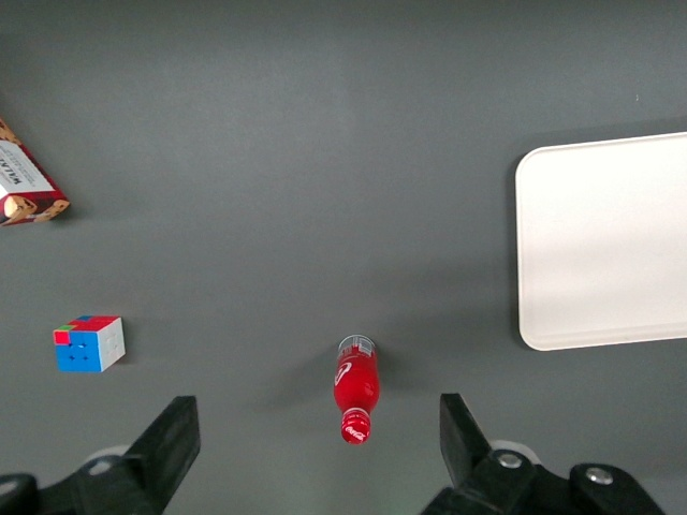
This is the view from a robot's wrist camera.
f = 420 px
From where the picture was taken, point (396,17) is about 48.3 cm away.
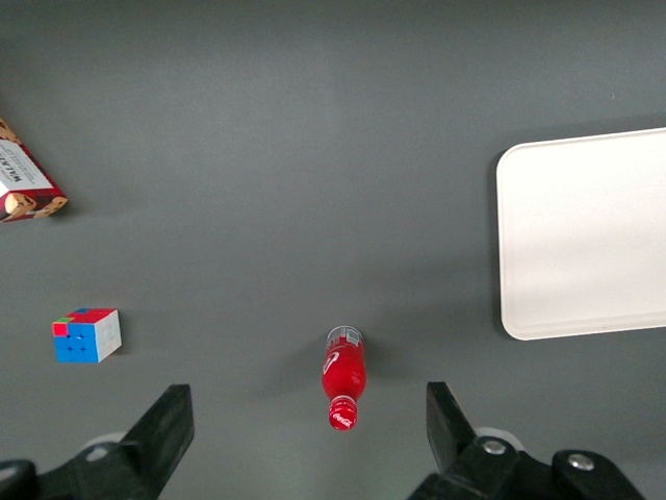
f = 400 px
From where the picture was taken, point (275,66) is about 49.8 cm away.
